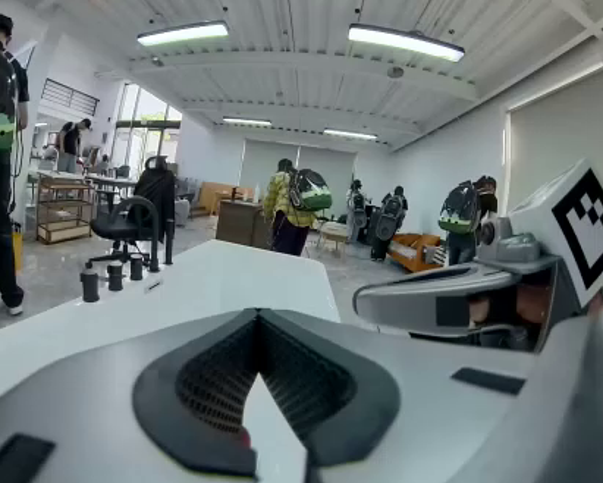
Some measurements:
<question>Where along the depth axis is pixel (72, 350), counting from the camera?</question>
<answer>302mm</answer>
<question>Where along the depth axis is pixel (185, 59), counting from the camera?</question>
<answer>2251mm</answer>
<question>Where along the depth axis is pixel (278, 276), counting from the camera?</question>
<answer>1076mm</answer>
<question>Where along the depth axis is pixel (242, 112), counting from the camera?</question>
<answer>4101mm</answer>
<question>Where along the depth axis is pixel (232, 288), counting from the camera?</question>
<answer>855mm</answer>
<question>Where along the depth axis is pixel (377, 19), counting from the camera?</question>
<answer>1584mm</answer>
